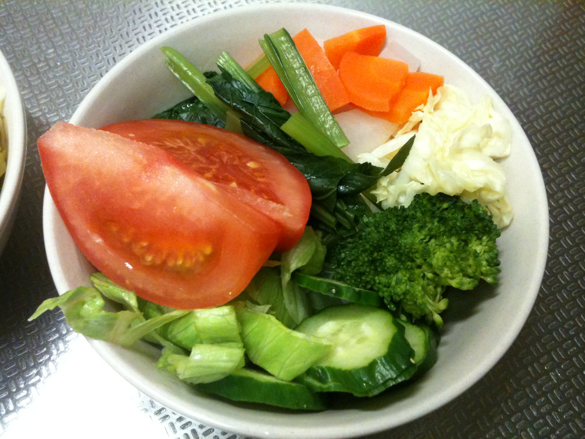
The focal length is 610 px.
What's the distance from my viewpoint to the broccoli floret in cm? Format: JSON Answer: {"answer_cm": 17.3}
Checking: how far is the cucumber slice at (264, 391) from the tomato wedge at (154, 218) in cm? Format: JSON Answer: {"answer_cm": 5.3}
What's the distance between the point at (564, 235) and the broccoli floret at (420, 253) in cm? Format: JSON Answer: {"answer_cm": 8.6}
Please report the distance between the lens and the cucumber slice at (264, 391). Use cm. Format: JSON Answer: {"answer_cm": 15.6}
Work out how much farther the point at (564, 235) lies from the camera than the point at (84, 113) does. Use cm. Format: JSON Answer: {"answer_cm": 4.7}
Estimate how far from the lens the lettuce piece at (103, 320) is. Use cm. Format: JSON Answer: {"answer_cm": 15.8}
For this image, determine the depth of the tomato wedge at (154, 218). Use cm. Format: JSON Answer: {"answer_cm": 16.1}
